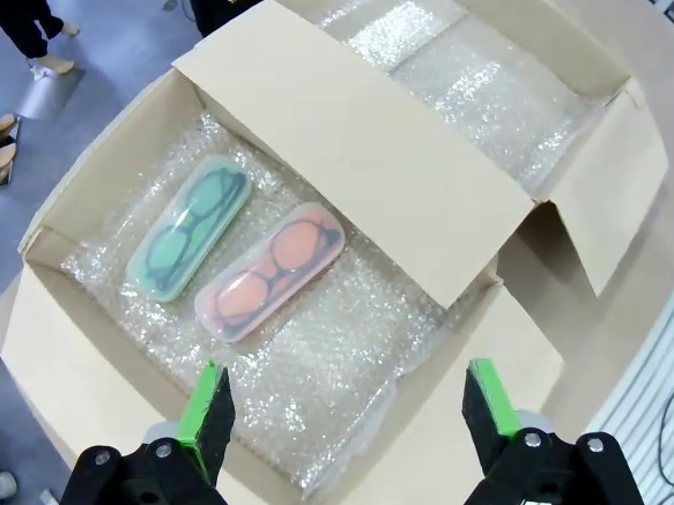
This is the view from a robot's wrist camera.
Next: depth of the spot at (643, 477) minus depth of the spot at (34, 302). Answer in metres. I'd say 0.052 meters.
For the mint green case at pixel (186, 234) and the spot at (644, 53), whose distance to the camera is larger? The spot at (644, 53) is the farther one.
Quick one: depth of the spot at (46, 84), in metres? Around 1.557 meters.
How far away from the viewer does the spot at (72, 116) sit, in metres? 1.509 meters.
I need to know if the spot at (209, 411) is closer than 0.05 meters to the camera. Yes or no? No
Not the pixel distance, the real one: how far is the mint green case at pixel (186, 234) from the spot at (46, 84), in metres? My estimate is 1.864 meters.
